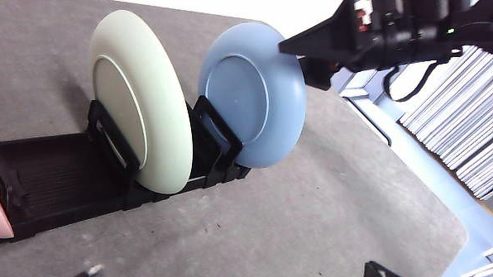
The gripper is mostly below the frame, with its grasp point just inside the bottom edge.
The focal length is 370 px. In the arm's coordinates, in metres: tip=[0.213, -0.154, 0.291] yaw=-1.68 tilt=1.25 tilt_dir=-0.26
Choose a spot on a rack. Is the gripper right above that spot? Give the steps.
Rack: pixel (52, 182)
Going straight down, the gripper lands: below the image
Offset right in the image ≈ -0.117 m
Offset up in the image ≈ 0.252 m
Image right, in the arm's axes = (cos(yaw), sin(yaw)) = (cos(-1.68), sin(-1.68)) = (-0.109, -0.994)
Image up, in the arm's axes = (-sin(yaw), cos(yaw)) = (0.994, -0.109)
Move = offset right × image right + offset up × image up = -0.117 × (-0.109, -0.994) + 0.252 × (0.994, -0.109) = (0.263, 0.089) m
Goal = tip + move = (0.213, -0.154) + (0.263, 0.089) = (0.476, -0.065) m
Length of the move = √(0.263² + 0.089²) = 0.278 m
Lined up (within 0.02 m)? 0.278 ≥ 0.02, so no
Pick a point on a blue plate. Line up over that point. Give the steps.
Blue plate: pixel (253, 83)
Going straight down, the gripper lands: below the image
Offset right in the image ≈ 0.069 m
Offset up in the image ≈ 0.381 m
Image right, in the arm's axes = (cos(yaw), sin(yaw)) = (cos(-1.68), sin(-1.68)) = (-0.109, -0.994)
Image up, in the arm's axes = (-sin(yaw), cos(yaw)) = (0.994, -0.109)
Move = offset right × image right + offset up × image up = 0.069 × (-0.109, -0.994) + 0.381 × (0.994, -0.109) = (0.371, -0.110) m
Goal = tip + move = (0.213, -0.154) + (0.371, -0.110) = (0.584, -0.264) m
Length of the move = √(0.371² + (-0.110)²) = 0.387 m
Already lined up (within 0.02 m)? 0.387 ≥ 0.02, so no
